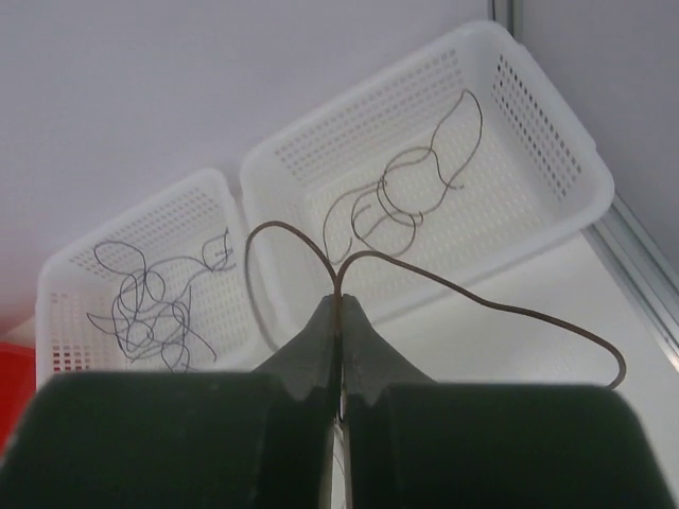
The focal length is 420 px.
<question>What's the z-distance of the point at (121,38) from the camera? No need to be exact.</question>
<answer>16 inches</answer>
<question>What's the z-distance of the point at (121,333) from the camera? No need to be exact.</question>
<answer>26 inches</answer>
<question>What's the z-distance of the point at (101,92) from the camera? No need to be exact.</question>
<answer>17 inches</answer>
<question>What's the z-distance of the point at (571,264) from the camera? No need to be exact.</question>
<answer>19 inches</answer>
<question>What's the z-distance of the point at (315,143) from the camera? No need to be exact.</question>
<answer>22 inches</answer>
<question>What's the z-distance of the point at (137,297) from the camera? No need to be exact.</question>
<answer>26 inches</answer>
